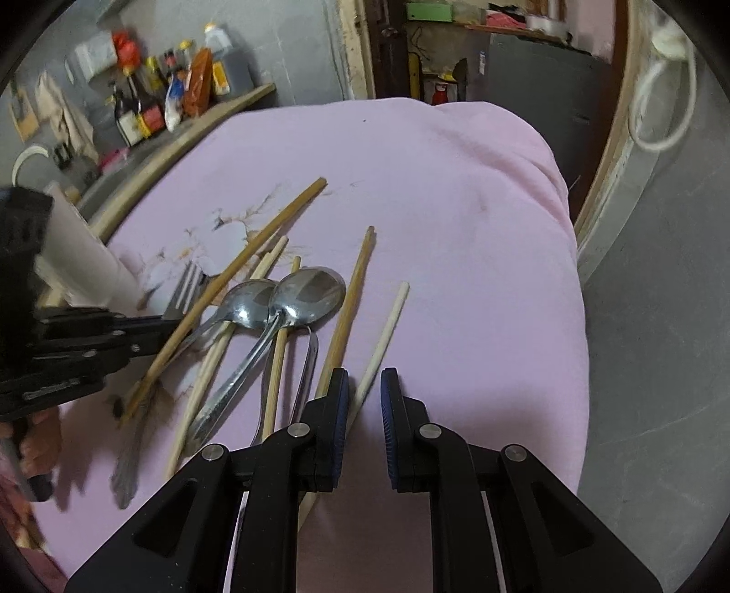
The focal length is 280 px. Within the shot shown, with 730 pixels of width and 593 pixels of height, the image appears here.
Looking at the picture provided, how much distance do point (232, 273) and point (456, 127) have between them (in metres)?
0.25

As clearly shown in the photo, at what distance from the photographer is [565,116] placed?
64.5 centimetres

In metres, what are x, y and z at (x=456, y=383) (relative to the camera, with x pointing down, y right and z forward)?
(0.036, 0.042, 0.118)

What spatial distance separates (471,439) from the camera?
10.4 centimetres

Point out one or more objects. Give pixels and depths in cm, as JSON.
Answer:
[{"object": "pale chopstick", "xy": [386, 333], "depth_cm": 13.8}]

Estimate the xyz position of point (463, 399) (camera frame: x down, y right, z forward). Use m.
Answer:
(0.042, 0.045, 0.114)

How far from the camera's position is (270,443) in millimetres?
70

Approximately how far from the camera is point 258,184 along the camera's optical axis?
23.1 cm

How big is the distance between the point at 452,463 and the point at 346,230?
15.5cm

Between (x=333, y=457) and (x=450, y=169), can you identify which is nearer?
(x=333, y=457)

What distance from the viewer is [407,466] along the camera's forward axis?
0.226 feet

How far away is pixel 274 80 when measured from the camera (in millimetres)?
545

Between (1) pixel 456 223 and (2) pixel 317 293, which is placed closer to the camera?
(2) pixel 317 293

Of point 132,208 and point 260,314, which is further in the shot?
point 132,208

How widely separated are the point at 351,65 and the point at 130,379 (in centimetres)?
73.5

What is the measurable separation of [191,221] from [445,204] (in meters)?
0.22

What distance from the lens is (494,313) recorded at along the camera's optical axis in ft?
0.44

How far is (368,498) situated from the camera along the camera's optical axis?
97mm
